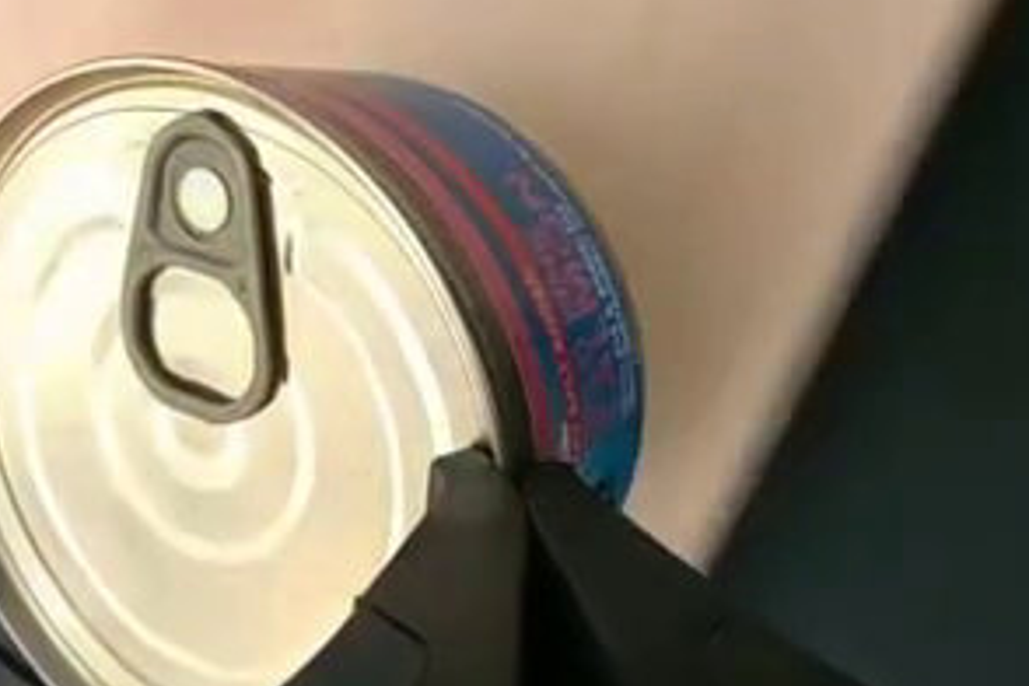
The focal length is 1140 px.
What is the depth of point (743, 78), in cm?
15.2
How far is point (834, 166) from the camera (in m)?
0.148
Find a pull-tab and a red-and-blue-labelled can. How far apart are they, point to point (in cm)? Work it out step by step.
Pull-tab: pixel (201, 232), depth ~ 12.0 cm
Red-and-blue-labelled can: pixel (495, 211), depth ~ 12.0 cm
Offset across the image ~ 3.1 cm
Depth offset = 12.0 - 12.0 = 0.0 cm
Distance = sqrt(offset across the image**2 + depth offset**2) = sqrt(3.1**2 + 0.0**2) = 3.1 cm
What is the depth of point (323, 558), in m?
0.122
